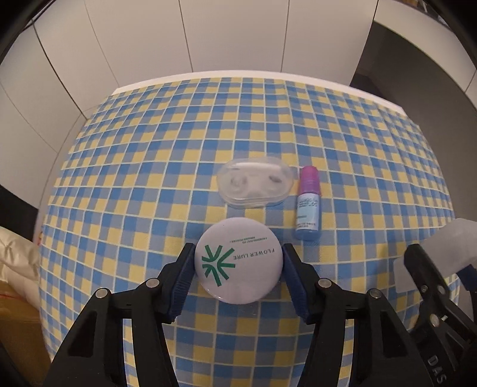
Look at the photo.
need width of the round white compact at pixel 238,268 approx. 5.2 centimetres
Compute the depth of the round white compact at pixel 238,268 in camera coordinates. approx. 9.7 centimetres
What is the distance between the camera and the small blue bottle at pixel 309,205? approx. 11.1 centimetres
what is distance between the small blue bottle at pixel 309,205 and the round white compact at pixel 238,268 approx. 5.8 centimetres
